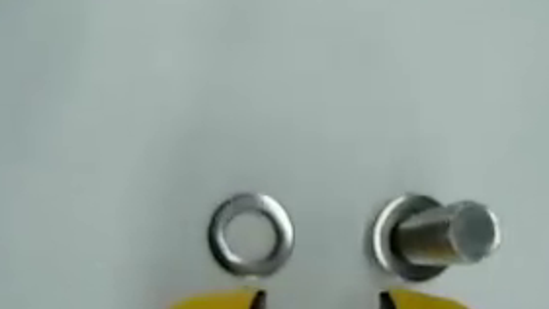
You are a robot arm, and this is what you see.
Prompt: Is the width of the small washer @ (249, 204) above 0.06 m? (yes/no)
Response: no

Prompt: Please report the distance between the lens and the small washer @ (249, 204). Measure in m. Just the number.
Response: 0.169

